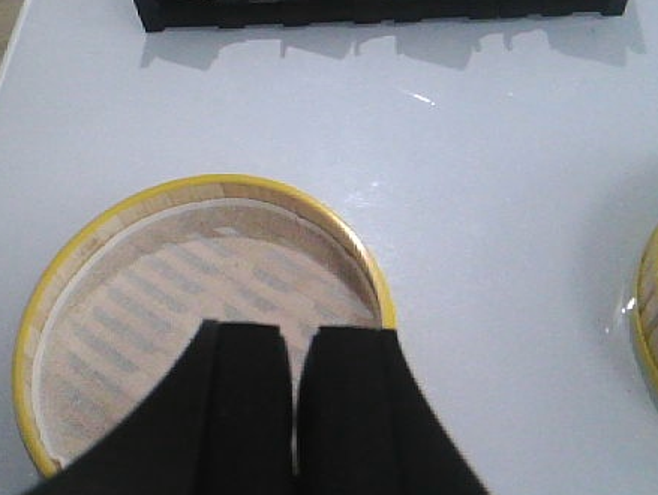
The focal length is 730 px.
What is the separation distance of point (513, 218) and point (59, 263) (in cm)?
30.2

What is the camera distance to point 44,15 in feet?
2.16

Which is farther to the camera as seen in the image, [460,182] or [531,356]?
[460,182]

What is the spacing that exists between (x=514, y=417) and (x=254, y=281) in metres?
0.18

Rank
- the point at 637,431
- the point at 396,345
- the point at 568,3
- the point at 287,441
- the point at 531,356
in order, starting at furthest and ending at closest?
the point at 568,3 → the point at 531,356 → the point at 637,431 → the point at 396,345 → the point at 287,441

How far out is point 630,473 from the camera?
16.73 inches

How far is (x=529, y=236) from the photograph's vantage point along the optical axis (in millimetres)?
506

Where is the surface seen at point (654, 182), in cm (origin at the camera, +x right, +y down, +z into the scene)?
(22.4, -4.5, 51.8)

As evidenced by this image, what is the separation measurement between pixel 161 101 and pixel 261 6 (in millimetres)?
118

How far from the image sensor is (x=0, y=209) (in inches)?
21.84

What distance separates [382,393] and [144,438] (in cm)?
3.2

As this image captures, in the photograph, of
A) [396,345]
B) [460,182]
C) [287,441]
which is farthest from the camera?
[460,182]

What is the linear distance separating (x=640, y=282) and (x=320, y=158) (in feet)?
0.77

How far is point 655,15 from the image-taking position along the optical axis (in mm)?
596

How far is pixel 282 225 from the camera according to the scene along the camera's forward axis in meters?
0.49

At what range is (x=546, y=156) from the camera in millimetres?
537

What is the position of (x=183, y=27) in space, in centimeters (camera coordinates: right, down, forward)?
(-12.8, -19.4, 63.6)

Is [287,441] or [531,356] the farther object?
[531,356]

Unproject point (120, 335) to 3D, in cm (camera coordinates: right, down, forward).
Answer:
(-13.2, 5.5, 46.4)

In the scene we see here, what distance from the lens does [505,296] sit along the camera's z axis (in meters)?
0.48

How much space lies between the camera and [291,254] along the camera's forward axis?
48.2 cm
